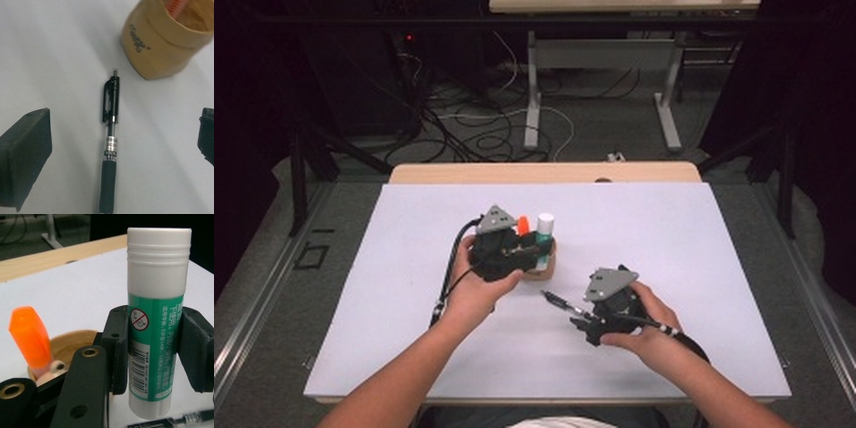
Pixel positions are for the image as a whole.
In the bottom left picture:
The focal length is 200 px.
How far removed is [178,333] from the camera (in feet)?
0.300

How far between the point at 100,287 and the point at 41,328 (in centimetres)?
23.9

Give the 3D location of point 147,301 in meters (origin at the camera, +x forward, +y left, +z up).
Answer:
(0.082, -0.018, 0.009)

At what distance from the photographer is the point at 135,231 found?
73 millimetres

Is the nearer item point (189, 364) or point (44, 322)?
point (189, 364)

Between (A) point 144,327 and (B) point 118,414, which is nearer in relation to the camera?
(A) point 144,327

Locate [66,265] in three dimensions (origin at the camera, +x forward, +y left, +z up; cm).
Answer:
(41.2, 7.8, 11.1)

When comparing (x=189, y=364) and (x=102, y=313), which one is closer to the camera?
(x=189, y=364)

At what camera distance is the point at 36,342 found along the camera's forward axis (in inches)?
5.48

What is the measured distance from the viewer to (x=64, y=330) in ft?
0.975

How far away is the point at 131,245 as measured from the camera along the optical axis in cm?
7.7

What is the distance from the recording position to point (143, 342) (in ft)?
0.302

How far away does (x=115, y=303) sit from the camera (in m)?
0.344

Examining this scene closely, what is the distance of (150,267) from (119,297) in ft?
0.926

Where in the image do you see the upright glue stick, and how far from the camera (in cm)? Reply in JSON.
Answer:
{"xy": [157, 317], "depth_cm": 8.4}

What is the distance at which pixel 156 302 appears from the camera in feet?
0.266

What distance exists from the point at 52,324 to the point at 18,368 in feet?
0.249

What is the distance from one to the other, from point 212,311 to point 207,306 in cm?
1.5
